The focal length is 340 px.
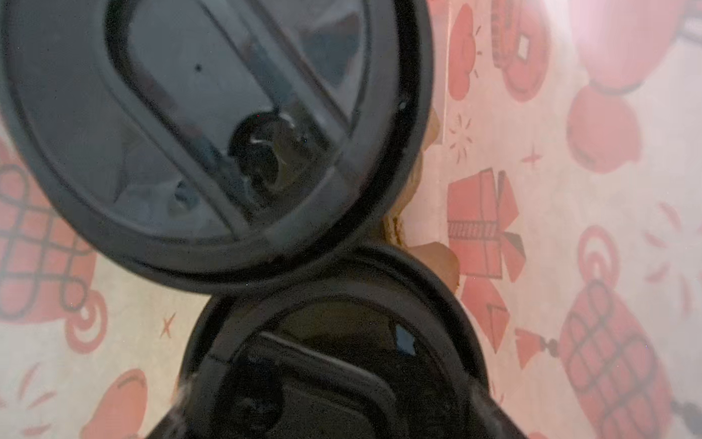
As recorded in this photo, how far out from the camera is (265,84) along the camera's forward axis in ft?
0.195

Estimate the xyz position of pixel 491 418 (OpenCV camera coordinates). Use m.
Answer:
(0.028, 0.037, 0.071)

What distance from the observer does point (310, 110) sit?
61mm

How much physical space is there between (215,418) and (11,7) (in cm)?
8.2

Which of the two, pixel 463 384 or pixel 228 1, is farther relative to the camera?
pixel 463 384

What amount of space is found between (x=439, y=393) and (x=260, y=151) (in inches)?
2.47

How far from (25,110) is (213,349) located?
0.056 meters

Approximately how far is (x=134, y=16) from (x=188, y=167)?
2.6 centimetres

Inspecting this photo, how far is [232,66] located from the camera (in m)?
0.058

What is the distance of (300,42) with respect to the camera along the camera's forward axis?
2.31 inches

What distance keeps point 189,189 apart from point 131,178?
11 millimetres

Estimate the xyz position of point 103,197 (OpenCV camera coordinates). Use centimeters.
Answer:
(-4.6, -0.4, 6.0)

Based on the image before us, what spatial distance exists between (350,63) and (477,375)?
0.079 meters

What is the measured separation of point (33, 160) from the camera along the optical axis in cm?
5.7

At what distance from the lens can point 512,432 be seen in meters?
0.067

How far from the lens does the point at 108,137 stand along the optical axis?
5.9cm

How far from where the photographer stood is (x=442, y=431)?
76 millimetres

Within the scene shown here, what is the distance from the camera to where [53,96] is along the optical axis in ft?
0.187

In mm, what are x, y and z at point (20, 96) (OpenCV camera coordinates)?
(-60, -21, 57)
